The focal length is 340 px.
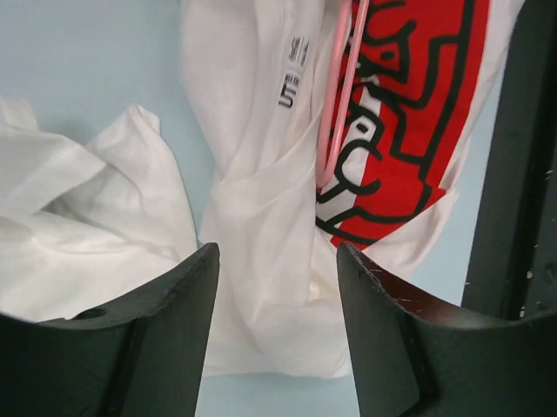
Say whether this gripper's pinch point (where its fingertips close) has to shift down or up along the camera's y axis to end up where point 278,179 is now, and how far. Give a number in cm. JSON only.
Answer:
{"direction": "up", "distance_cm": 3.9}

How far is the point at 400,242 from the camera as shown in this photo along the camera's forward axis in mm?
256

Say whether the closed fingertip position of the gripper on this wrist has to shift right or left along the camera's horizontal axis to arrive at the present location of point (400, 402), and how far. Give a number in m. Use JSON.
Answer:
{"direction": "right", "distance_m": 0.029}

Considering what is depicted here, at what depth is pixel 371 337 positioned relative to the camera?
9.6cm

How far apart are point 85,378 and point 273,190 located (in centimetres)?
17.7

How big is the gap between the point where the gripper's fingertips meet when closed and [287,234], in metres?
0.086

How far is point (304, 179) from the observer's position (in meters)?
0.234

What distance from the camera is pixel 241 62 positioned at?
264 mm

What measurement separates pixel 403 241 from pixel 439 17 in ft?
0.512

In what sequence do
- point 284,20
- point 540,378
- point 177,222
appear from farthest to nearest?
point 177,222, point 284,20, point 540,378

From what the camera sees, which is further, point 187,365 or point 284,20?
point 284,20

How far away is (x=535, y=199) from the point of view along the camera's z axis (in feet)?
0.831

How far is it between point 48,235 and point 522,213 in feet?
1.209

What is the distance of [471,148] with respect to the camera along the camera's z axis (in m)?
0.264

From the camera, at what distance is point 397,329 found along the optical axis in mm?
74

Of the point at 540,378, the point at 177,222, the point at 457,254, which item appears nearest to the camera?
the point at 540,378

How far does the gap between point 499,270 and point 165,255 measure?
0.270m

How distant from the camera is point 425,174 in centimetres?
24.6

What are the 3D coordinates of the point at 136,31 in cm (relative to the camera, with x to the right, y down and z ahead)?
(-14.5, -17.9, 33.6)

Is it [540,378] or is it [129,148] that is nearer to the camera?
[540,378]

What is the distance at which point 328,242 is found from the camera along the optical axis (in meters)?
0.259

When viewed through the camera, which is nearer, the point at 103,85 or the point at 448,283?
the point at 448,283

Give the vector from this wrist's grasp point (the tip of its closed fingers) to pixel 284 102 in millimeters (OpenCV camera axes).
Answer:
(4, -89, 73)

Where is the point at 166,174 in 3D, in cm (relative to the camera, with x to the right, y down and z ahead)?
(-10.5, -3.4, 31.1)

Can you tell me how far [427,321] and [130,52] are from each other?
0.372 metres

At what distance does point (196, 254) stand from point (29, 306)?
19.4cm

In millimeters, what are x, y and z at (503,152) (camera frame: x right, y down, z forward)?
(173, -46, 263)
